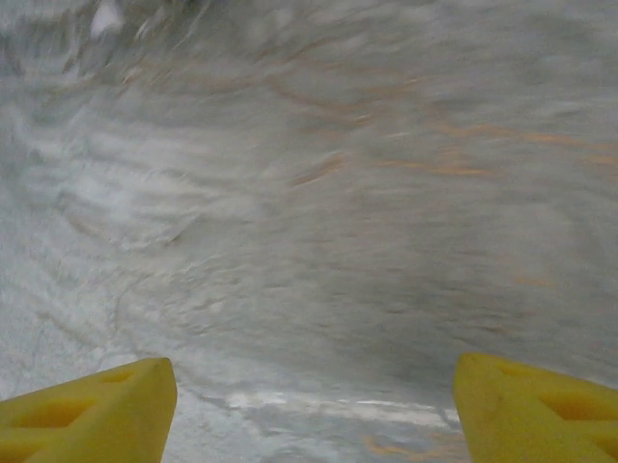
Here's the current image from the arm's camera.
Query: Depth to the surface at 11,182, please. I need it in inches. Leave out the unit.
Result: 8.7
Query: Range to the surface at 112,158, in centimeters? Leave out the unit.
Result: 19.7
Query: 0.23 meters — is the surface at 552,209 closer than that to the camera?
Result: yes
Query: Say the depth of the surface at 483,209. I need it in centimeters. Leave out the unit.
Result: 13.9
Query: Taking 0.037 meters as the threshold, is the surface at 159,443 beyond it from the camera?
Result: yes
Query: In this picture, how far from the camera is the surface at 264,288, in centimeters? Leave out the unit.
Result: 16.7
